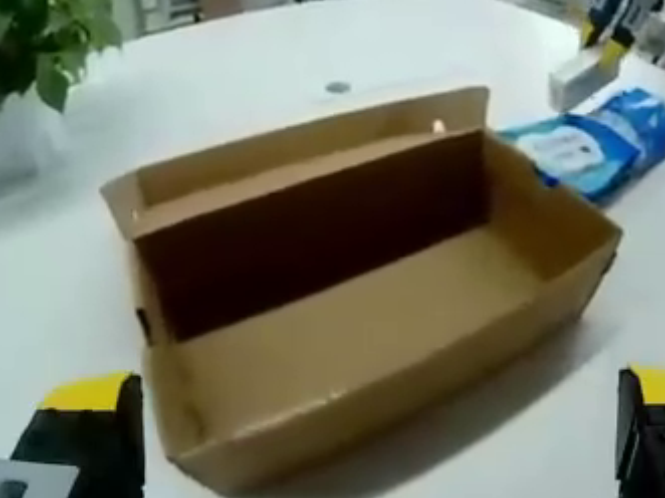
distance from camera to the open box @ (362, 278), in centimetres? 34.0 centimetres
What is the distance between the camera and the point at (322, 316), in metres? 0.317 metres
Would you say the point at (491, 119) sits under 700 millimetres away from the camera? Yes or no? yes
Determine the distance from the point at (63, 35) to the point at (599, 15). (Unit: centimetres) 69.1 centimetres
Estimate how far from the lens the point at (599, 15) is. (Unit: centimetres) 37.9 centimetres
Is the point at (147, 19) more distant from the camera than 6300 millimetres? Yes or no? no
